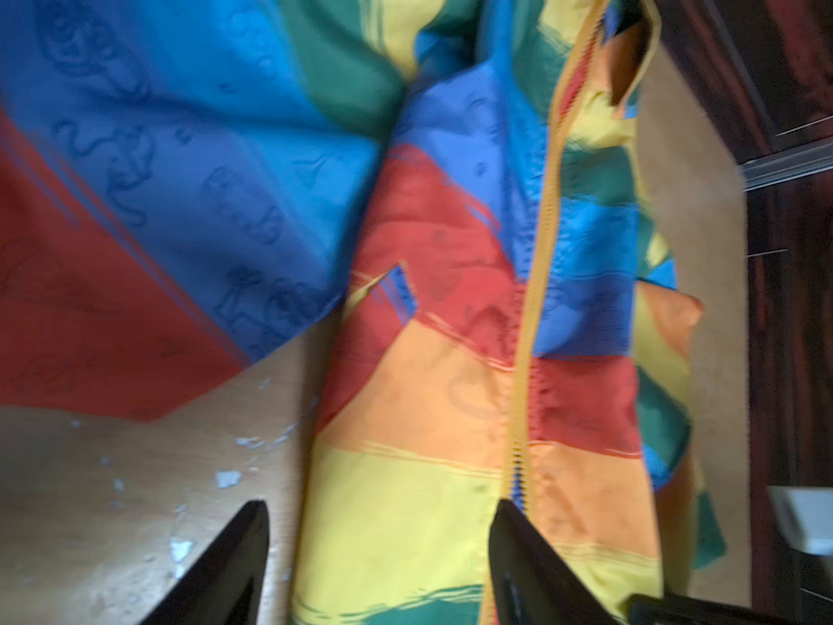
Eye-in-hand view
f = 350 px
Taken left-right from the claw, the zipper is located 14.4 cm right.
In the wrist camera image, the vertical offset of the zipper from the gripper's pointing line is 12.0 cm up.
